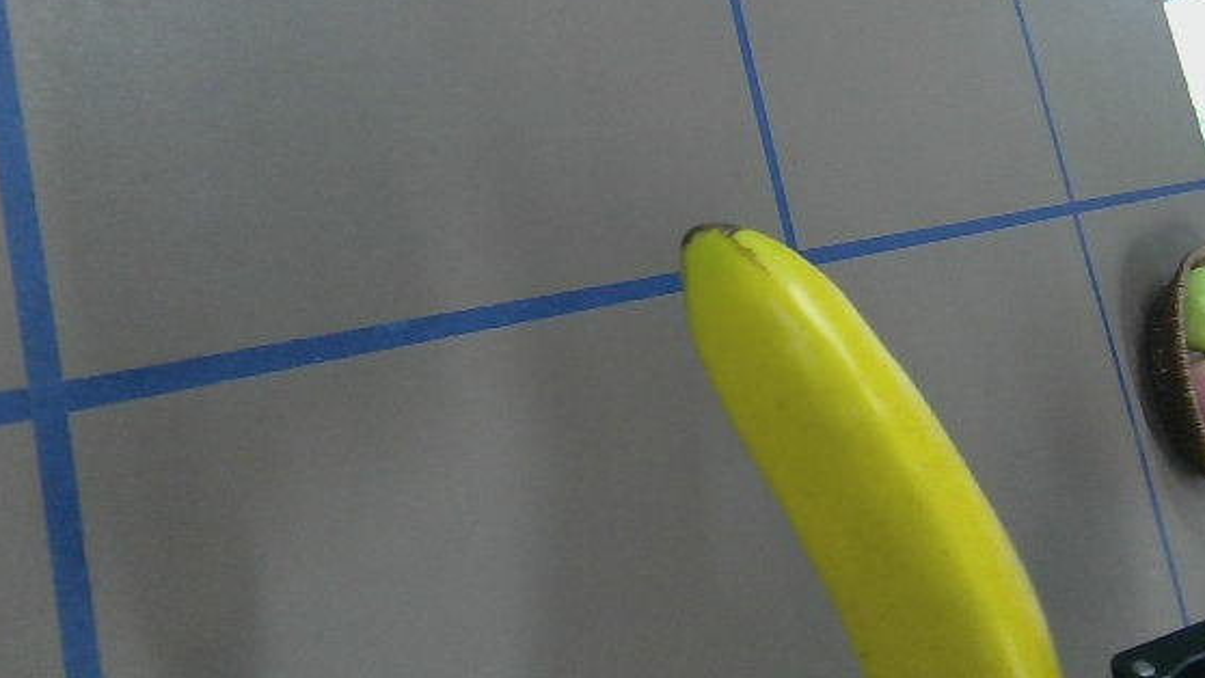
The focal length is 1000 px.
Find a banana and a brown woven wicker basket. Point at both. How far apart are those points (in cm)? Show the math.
Banana: at (890, 452), depth ~ 20.2 cm
Brown woven wicker basket: at (1178, 404), depth ~ 86.8 cm
Difference across the image ~ 48.3 cm
Depth difference = 86.8 - 20.2 = 66.6 cm
Total distance = sqrt(difference across the image**2 + depth difference**2) = sqrt(48.3**2 + 66.6**2) = 82.3 cm
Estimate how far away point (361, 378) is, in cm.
38.0
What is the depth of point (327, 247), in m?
0.383
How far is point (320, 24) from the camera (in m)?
0.405
